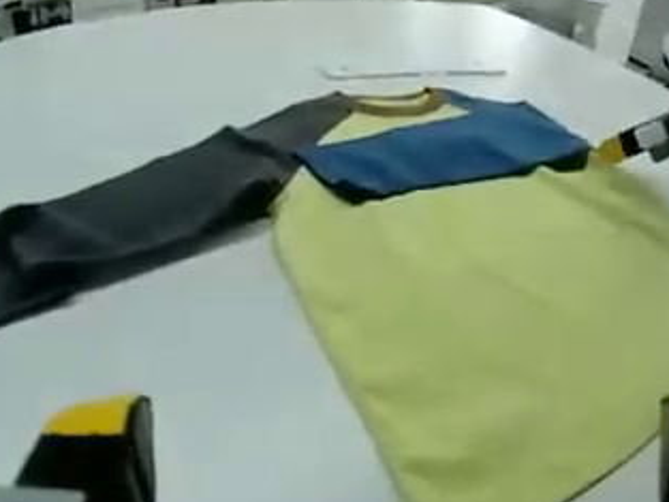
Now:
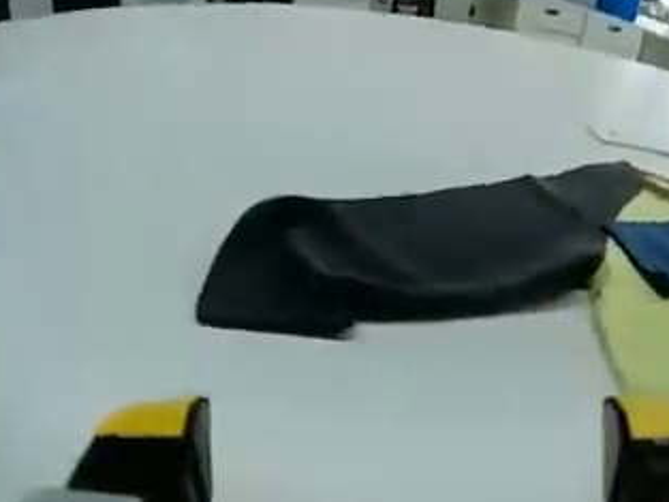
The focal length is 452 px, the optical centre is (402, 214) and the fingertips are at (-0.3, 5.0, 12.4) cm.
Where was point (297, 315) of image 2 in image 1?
[28, 303]
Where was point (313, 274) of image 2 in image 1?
[21, 267]
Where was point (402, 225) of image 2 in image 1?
[104, 204]
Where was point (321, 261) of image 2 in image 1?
[34, 254]
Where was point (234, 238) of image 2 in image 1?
out of view
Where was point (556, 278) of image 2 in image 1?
[234, 214]
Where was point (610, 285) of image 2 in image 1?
[288, 207]
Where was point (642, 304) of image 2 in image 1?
[328, 216]
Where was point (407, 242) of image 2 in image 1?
[106, 218]
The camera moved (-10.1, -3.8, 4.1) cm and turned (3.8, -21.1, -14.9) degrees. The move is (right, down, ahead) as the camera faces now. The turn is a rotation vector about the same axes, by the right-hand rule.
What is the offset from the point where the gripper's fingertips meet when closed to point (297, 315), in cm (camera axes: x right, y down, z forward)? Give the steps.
Match in image 1: (28, 303)
Lens distortion: too large to triangulate
Depth ≈ 23.6 cm
Right of the camera ≈ -5.7 cm
Down from the camera ≈ 5.5 cm
From the fingertips = (right, down, depth) - fingertips = (-5.7, 5.5, 23.6) - (-0.3, 5.0, 12.4) = (-5.4, 0.5, 11.2) cm
Between the fingers? no
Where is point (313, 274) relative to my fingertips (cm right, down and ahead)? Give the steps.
Match in image 1: (21, 267)
Lens distortion: too large to triangulate
Depth ≈ 25.0 cm
Right of the camera ≈ -5.1 cm
Down from the camera ≈ 3.4 cm
From the fingertips = (right, down, depth) - fingertips = (-5.1, 3.4, 25.0) - (-0.3, 5.0, 12.4) = (-4.8, -1.6, 12.6) cm
Between the fingers? no
